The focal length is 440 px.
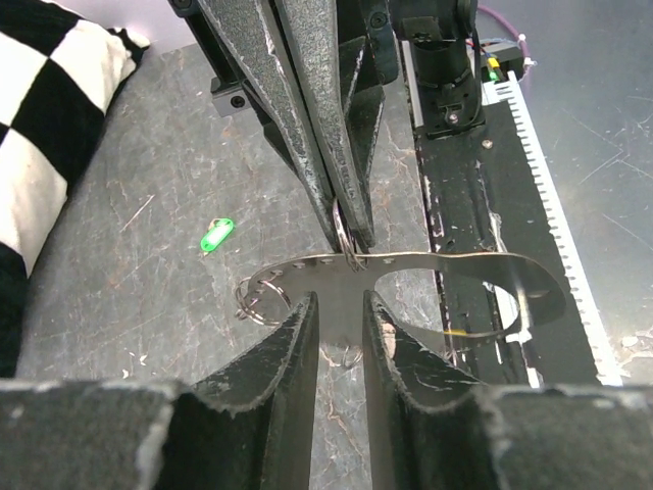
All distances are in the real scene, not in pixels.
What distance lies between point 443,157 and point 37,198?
20.63 inches

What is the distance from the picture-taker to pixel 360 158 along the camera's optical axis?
0.155m

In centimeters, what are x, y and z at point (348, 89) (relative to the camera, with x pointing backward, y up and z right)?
(-14.4, 5.1, 0.7)

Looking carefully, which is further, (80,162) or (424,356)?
(80,162)

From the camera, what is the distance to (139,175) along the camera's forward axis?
0.665m

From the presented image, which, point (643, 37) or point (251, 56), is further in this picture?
point (643, 37)

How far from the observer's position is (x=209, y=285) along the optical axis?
51.9 centimetres

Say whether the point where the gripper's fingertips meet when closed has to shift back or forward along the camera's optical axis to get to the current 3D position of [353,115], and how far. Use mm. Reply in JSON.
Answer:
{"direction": "forward", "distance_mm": 19}

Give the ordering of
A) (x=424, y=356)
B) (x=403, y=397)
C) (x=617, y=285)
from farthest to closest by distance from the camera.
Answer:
(x=617, y=285) → (x=424, y=356) → (x=403, y=397)

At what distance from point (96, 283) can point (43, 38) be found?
1.264 feet

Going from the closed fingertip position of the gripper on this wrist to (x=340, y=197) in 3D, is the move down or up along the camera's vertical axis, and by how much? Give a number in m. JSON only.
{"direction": "up", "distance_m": 0.033}

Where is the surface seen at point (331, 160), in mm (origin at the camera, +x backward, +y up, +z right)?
(-125, 24, 1)

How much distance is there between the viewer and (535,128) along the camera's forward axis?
0.481m

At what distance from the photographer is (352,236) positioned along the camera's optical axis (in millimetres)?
133

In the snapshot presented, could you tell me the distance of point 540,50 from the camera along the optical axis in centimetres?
53.5

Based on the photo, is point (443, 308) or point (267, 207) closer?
point (443, 308)

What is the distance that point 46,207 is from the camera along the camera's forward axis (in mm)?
614

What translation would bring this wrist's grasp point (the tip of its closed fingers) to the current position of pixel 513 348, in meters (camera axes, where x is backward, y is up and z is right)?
(-0.226, -0.071, 0.158)

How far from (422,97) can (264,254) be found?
0.899 ft

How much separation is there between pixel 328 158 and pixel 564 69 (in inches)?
20.00

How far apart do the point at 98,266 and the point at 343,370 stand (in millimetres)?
374

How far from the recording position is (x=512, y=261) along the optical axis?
403mm

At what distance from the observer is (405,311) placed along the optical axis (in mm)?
425

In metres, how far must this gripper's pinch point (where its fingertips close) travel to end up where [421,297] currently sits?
0.294

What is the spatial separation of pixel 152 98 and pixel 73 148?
15.8 centimetres

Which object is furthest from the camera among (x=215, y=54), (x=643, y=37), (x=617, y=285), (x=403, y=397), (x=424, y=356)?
(x=643, y=37)

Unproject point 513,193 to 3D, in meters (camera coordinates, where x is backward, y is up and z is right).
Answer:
(-0.447, 0.053, 0.193)
